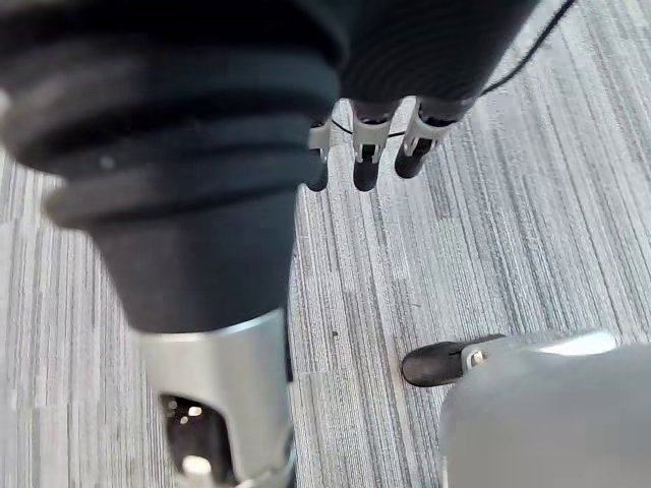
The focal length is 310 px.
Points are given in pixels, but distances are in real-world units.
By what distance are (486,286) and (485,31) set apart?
0.600 m

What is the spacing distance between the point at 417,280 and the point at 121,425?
2.561ft

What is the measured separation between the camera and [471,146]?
2.110 feet

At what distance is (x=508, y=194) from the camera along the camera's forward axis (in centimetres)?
59.9

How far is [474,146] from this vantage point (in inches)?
25.24

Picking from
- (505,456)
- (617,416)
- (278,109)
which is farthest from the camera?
(505,456)

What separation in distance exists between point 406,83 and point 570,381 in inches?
8.13

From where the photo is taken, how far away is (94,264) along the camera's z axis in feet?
2.954

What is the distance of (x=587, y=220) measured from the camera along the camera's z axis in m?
0.547

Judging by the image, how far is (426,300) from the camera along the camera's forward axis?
592 millimetres

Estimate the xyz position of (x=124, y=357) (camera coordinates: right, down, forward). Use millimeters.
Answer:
(-498, 264, 787)

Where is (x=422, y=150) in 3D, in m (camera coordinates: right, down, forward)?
(0.051, -0.051, 0.148)

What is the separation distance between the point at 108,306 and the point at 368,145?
938 mm

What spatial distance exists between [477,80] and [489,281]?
1.922ft

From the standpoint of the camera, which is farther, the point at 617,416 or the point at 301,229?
the point at 301,229

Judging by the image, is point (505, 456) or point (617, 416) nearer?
point (617, 416)

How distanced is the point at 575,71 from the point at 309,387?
84.8 cm

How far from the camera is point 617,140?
563mm

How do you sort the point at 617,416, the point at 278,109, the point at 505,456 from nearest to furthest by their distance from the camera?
the point at 278,109
the point at 617,416
the point at 505,456

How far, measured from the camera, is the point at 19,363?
0.891 metres

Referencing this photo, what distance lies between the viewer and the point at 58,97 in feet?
0.199

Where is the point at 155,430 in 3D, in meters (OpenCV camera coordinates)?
(-0.378, 0.410, 0.710)

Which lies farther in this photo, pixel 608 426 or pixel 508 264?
pixel 508 264
